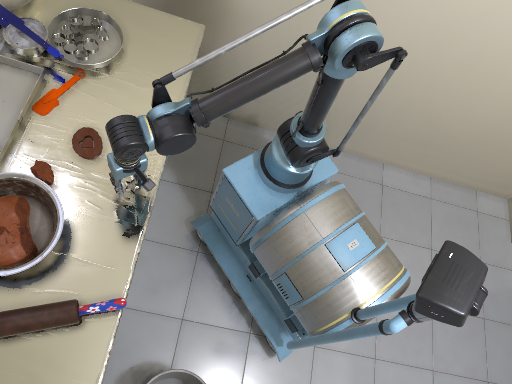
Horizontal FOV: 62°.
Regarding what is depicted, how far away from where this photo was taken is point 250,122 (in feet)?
7.562

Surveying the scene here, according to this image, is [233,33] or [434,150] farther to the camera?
[434,150]

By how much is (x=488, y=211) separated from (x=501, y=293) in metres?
0.484

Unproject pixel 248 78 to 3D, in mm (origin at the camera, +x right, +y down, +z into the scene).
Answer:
(-16, -245, 918)

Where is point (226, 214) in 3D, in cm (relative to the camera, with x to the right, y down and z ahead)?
(-11.7, 8.9, 168.6)

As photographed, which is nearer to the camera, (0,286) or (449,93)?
(0,286)

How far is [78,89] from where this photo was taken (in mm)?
1304

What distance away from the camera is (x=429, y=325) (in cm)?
214.8

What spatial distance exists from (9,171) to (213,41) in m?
1.000

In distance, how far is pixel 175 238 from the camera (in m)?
1.982

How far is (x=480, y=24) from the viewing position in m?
1.515

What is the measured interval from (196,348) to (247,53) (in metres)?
1.290

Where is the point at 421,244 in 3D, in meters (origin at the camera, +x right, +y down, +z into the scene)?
(0.903, 0.287, 2.318)

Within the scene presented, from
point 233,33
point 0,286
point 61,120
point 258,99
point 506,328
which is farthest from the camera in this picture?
point 506,328

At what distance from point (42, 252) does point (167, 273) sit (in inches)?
36.32

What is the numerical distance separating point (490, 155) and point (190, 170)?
1558 millimetres

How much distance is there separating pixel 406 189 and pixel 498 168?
48.8 cm

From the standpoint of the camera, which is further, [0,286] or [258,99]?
[258,99]

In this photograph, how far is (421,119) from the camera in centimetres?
204.5

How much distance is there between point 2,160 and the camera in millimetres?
1165

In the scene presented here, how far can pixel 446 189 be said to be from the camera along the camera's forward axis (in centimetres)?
250.8

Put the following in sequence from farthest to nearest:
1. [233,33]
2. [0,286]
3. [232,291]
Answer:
1. [232,291]
2. [233,33]
3. [0,286]

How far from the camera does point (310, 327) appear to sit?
1482mm
